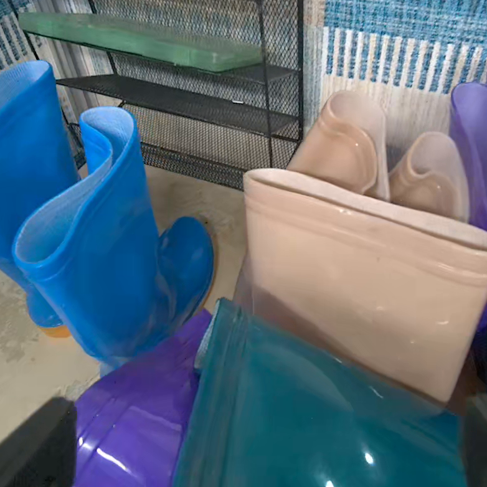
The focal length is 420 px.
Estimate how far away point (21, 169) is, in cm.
39.2
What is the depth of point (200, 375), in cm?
20.5
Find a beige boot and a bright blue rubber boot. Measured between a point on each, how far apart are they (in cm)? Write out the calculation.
Beige boot: at (373, 276), depth: about 25.6 cm
Bright blue rubber boot: at (121, 278), depth: about 36.1 cm
Offset in the image plane: about 19.3 cm
Depth offset = 36.1 - 25.6 = 10.5 cm
Total distance = sqrt(offset in the image plane^2 + depth offset^2) = sqrt(19.3^2 + 10.5^2) = 22.0 cm
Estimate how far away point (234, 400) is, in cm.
19.3
